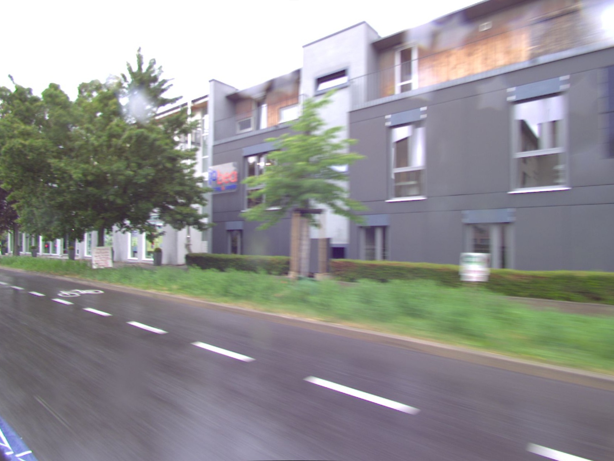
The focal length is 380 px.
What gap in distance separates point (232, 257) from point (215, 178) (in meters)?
4.65

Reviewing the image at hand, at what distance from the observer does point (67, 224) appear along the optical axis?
47.0 feet

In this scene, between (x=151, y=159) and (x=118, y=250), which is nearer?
(x=151, y=159)

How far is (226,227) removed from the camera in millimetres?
19078

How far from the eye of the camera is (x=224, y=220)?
756 inches

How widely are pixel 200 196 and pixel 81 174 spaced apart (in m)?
4.55

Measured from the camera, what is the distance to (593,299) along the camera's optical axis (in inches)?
362

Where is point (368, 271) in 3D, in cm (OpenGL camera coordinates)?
(202, -132, -1269)

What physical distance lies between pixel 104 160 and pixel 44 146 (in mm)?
1861

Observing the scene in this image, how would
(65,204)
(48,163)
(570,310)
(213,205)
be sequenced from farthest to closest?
(213,205)
(65,204)
(48,163)
(570,310)

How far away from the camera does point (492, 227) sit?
11648 millimetres

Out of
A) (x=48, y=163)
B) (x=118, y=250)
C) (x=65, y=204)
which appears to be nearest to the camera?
(x=48, y=163)

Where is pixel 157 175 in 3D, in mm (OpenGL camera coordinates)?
(-5218, 1854, -13159)

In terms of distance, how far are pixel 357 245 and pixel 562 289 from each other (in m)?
6.53

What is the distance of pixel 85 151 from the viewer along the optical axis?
12.0 meters

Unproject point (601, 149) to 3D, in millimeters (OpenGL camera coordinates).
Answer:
(7570, 2022, -10082)

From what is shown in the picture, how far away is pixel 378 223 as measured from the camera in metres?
13.9

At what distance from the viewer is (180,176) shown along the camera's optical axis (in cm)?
1325

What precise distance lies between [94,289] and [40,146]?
14.9 feet

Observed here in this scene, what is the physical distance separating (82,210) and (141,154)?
3.34 metres

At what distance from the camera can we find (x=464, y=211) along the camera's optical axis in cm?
1209

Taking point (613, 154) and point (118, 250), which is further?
point (118, 250)

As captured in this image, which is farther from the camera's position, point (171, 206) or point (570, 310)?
point (171, 206)
